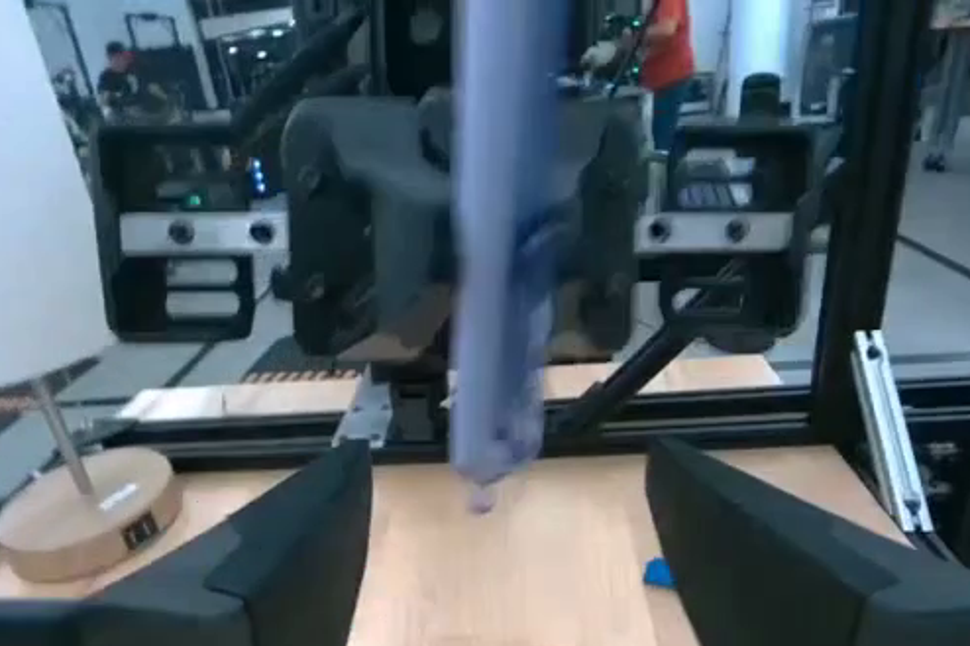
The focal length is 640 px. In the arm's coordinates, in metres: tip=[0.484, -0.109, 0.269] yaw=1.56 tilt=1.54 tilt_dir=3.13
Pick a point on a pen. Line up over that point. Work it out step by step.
Pen: at (497, 256)
Where the gripper would land: below the image
Error right in the image ~ 0.000 m
Error up in the image ~ -0.011 m, ignoring height (the point only appears above the landing spot because of the viewpoint)
Image right, in the arm's axes = (cos(yaw), sin(yaw)) = (cos(1.56), sin(1.56)) = (0.011, 1.000)
Image up, in the arm's axes = (-sin(yaw), cos(yaw)) = (-1.000, 0.011)
Move = error right * image right + error up * image up = 0.000 * (0.011, 1.000) + (-0.011) * (-1.000, 0.011) = (0.011, 0.000) m
Target = tip + move = (0.484, -0.109) + (0.011, 0.000) = (0.495, -0.109) m
Length of the move = sqrt(0.011**2 + 0.000**2) = 0.011 m
Lined up already (within 0.02 m)? 0.011 < 0.02, so yes
